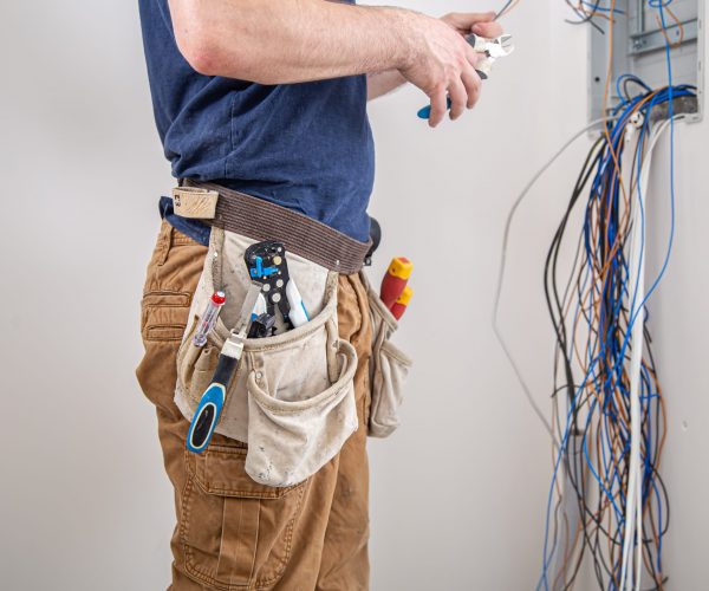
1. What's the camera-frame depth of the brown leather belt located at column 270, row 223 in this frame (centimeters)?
143.3 centimeters from the camera.
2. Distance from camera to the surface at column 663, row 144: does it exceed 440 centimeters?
No.
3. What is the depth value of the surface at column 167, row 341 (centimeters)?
It's about 145.1 centimeters away.
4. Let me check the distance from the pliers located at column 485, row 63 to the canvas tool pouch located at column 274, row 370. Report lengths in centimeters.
It comes to 58.4 centimeters.
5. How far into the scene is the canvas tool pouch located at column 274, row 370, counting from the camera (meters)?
Roughly 1.382 meters.
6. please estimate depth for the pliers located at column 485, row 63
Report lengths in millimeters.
Somewhere near 1573 millimeters.
